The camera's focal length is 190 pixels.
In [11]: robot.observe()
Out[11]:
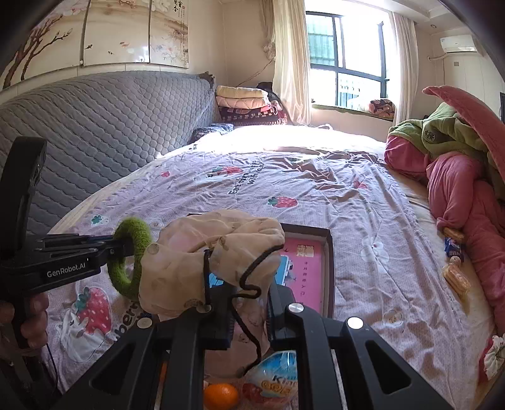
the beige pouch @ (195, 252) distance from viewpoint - 3.6 inches
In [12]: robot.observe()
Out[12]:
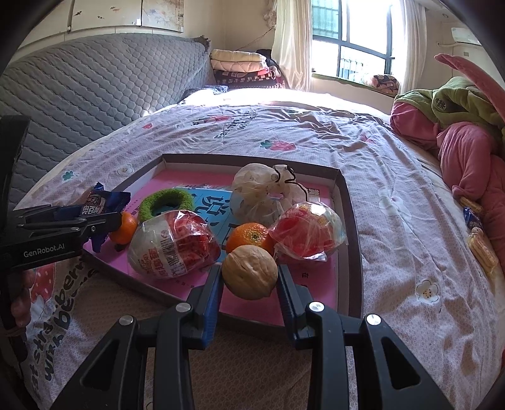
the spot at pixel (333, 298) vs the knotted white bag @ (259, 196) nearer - The spot at pixel (333, 298)
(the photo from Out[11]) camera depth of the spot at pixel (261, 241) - 3.6 inches
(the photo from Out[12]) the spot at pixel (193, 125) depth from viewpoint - 20.0 inches
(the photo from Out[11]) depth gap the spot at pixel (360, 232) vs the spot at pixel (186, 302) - 11.2 inches
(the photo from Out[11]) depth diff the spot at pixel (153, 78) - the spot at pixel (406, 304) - 25.3 inches
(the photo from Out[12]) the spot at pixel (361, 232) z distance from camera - 7.8 inches
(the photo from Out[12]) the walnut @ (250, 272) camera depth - 4.0 inches
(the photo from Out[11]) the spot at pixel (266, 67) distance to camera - 81.1 inches
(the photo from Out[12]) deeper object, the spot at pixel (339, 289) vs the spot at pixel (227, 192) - The spot at pixel (227, 192)
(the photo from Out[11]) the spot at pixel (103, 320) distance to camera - 8.2 inches
